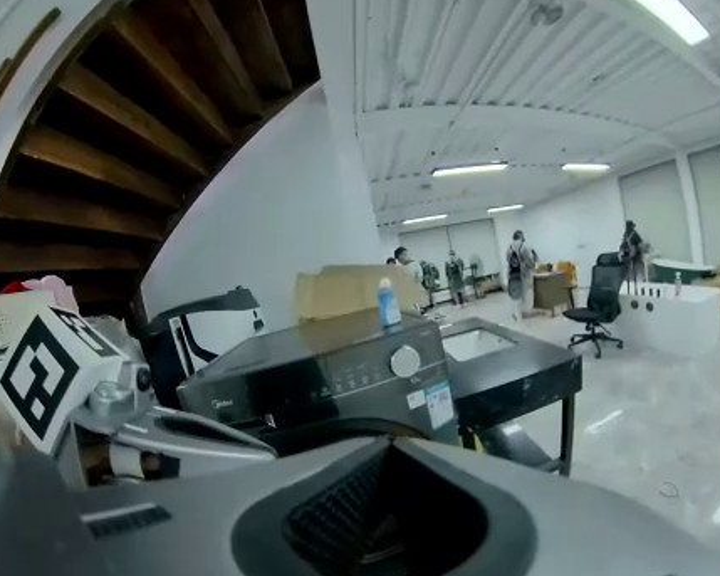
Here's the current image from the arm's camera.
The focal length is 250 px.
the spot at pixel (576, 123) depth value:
2.3 meters
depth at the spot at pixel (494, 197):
4.5 meters
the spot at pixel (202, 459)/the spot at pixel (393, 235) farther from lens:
the spot at pixel (393, 235)
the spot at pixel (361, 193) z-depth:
2.1 meters
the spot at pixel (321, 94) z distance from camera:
1.6 meters
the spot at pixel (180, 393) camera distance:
0.5 meters
